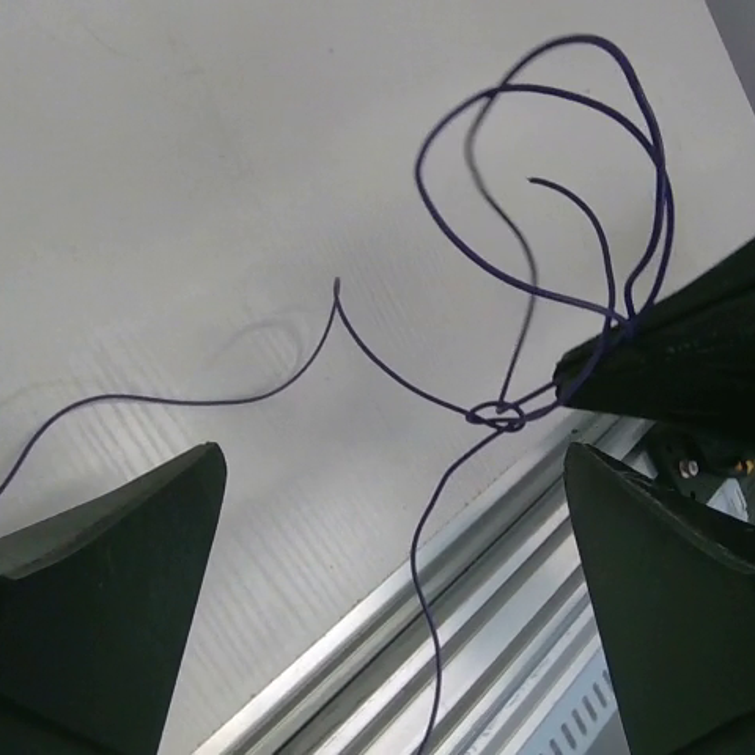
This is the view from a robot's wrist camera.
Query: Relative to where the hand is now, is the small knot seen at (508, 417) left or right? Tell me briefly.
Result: Horizontally, the small knot seen at (508, 417) is offset from the gripper to the right.
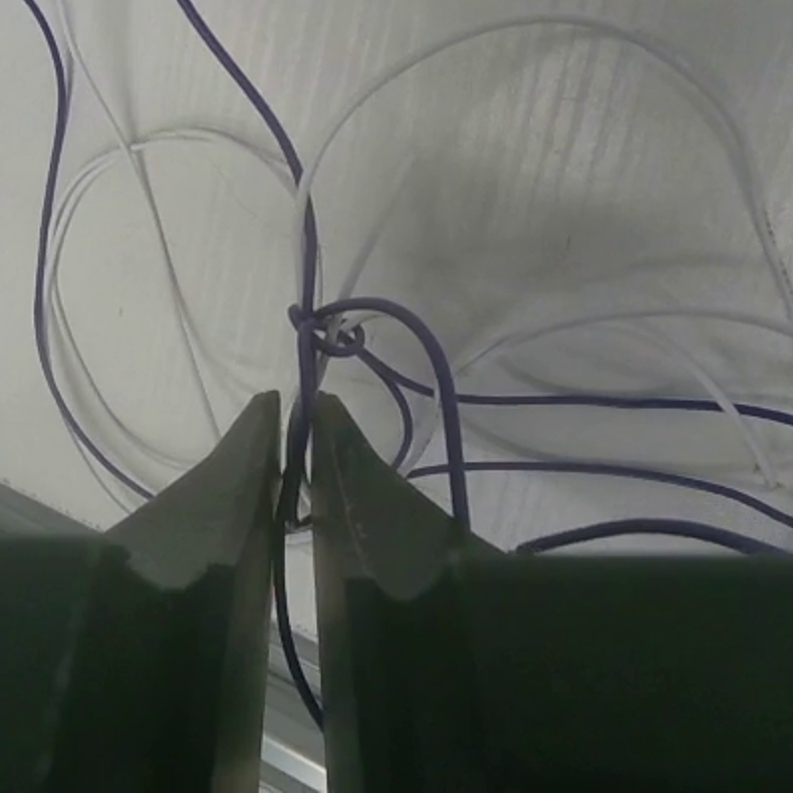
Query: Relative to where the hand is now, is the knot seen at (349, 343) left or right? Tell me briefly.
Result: Horizontally, the knot seen at (349, 343) is offset from the gripper to the right.
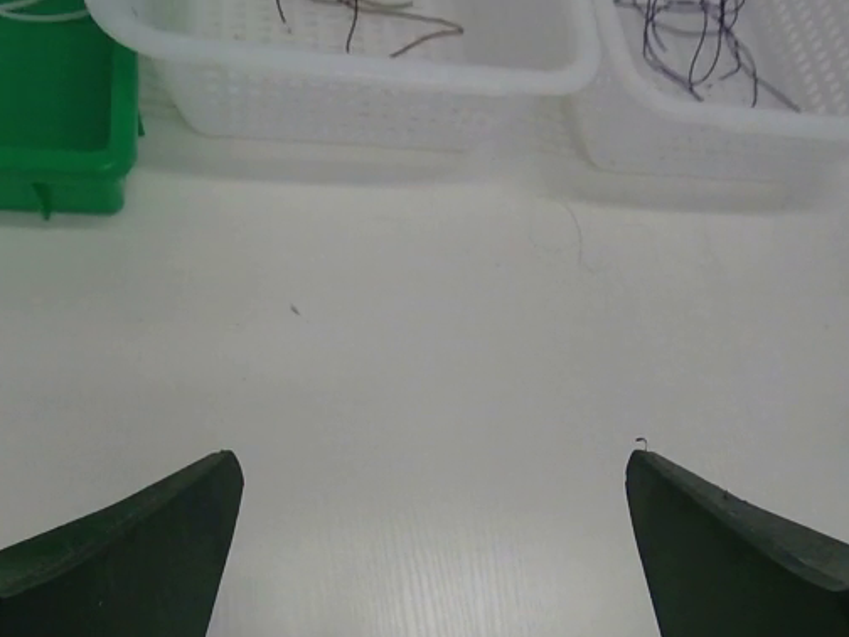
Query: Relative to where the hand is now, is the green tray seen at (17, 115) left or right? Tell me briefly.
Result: Horizontally, the green tray seen at (17, 115) is offset from the gripper to the left.
